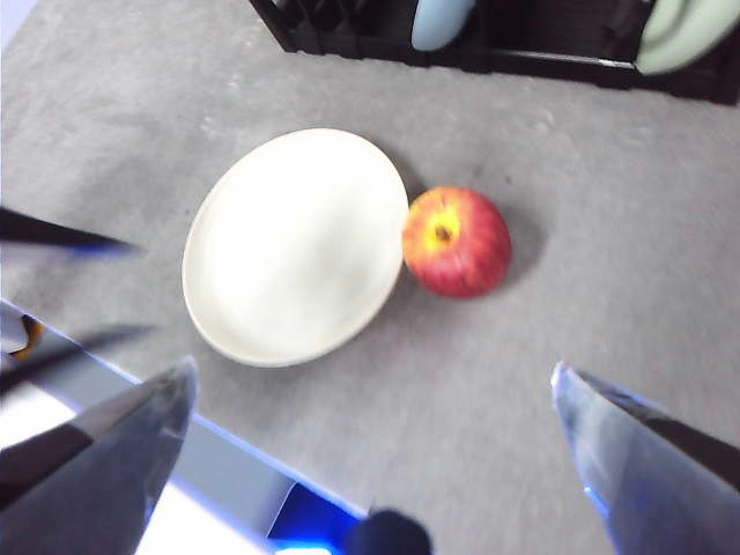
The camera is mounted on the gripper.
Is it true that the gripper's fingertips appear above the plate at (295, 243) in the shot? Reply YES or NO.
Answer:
NO
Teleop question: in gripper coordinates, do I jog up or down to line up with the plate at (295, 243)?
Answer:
down
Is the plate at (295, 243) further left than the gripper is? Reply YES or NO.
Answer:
YES
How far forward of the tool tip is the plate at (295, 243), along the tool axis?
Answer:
31cm
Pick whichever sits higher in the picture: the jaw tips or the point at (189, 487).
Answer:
the jaw tips
